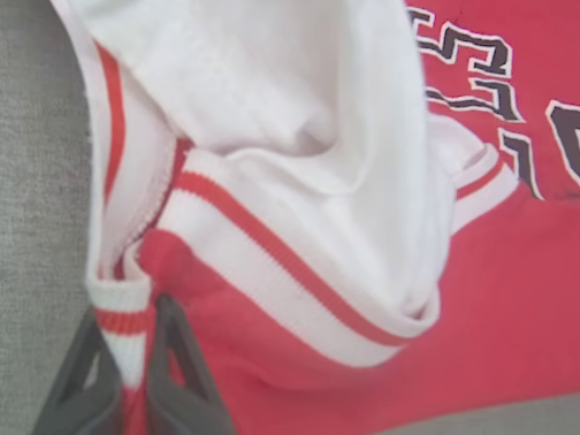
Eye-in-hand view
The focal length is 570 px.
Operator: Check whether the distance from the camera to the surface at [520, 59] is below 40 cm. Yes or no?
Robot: Yes
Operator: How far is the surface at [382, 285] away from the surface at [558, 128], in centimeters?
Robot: Around 19 cm
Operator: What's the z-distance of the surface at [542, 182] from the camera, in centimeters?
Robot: Around 26 cm
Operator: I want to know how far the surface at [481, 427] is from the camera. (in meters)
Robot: Around 0.24 m
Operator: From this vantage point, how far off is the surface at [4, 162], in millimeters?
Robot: Around 170 mm
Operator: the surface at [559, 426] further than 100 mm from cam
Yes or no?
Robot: Yes
